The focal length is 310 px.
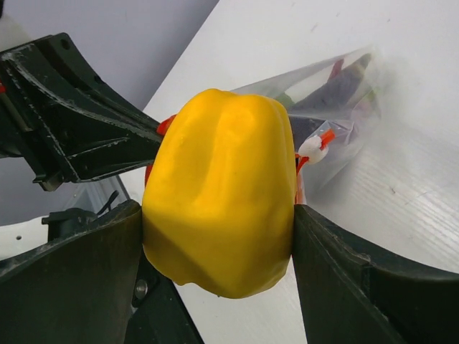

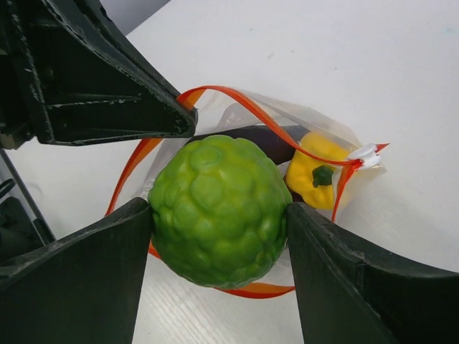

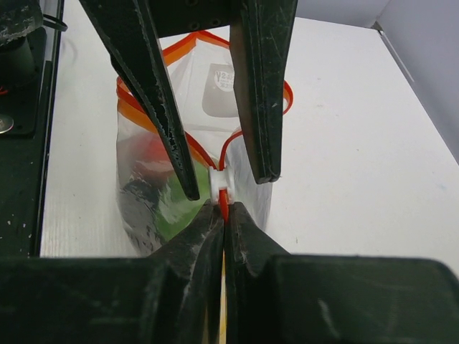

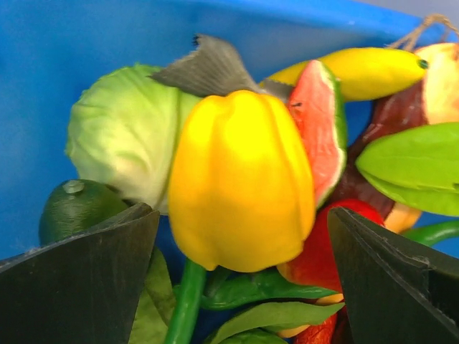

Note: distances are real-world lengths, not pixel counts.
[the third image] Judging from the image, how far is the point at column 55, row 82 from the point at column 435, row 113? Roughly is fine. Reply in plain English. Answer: Best guess: 719 mm.
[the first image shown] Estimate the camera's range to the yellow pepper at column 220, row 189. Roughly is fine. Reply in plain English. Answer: Its depth is about 119 mm.
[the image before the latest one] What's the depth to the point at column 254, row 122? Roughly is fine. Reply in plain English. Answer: Roughly 110 mm from the viewpoint.
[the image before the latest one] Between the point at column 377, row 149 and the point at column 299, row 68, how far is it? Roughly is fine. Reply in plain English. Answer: Approximately 213 mm.
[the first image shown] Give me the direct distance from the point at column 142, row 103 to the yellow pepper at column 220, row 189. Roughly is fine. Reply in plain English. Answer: 655 mm or so.
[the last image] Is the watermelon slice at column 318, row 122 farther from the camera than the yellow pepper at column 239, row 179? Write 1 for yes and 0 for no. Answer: 1
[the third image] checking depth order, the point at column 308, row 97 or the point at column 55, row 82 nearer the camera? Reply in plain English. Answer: The point at column 55, row 82 is nearer.
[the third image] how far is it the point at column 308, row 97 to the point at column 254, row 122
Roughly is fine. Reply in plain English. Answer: approx 494 mm
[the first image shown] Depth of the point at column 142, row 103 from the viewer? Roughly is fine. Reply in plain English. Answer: About 720 mm from the camera.
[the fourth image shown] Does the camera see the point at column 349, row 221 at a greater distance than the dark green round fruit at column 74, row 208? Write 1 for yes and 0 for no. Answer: 0
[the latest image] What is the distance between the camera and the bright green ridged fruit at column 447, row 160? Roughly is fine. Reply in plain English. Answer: Roughly 161 mm.
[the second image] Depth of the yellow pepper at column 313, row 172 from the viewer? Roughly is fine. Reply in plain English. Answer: It's about 300 mm away.
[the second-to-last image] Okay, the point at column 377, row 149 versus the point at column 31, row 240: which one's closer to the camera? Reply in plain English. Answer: Should be the point at column 31, row 240.
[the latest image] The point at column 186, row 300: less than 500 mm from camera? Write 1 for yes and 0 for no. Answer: 1
